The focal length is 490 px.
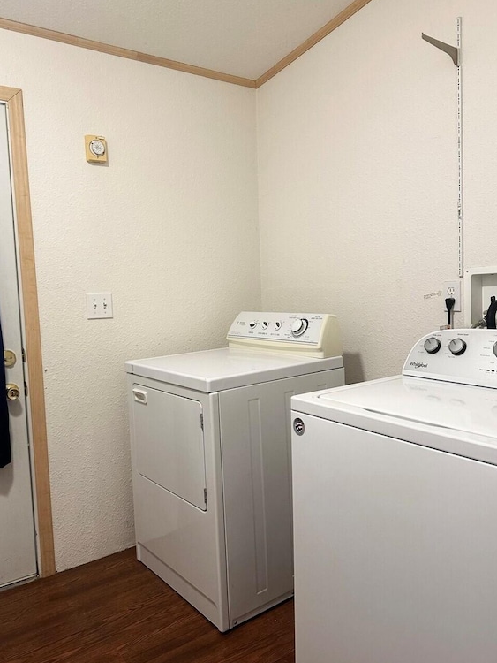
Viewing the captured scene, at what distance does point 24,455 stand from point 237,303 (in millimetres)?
1262

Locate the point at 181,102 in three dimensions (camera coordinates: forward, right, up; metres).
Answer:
(2.43, -0.33, 1.13)

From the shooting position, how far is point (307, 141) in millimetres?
2343

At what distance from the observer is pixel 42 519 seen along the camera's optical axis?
2.12m

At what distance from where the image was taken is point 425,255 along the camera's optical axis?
1.83 metres

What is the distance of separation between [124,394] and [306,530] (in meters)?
1.25

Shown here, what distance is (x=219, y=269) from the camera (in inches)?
102

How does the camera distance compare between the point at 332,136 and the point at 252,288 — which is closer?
the point at 332,136

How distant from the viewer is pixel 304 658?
138 centimetres

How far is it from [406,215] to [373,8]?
0.83 meters

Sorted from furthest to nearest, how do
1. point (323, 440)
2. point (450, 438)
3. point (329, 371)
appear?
point (329, 371) → point (323, 440) → point (450, 438)

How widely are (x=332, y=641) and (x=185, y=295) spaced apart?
5.40 ft

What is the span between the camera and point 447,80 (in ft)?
5.58

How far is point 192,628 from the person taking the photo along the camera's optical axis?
69.1 inches

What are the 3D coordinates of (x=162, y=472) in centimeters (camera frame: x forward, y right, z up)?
(198, -35, -57)

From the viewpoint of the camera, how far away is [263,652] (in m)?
1.62

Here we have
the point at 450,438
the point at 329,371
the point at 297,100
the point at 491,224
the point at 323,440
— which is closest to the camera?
the point at 450,438

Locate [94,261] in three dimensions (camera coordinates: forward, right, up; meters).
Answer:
(2.21, -0.70, 0.32)

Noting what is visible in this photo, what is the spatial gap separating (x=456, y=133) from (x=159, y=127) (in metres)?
1.37

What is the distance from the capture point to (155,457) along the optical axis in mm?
2024

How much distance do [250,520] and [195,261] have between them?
1.30 m

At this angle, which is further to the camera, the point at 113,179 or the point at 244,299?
the point at 244,299

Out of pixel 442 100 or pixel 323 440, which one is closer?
pixel 323 440
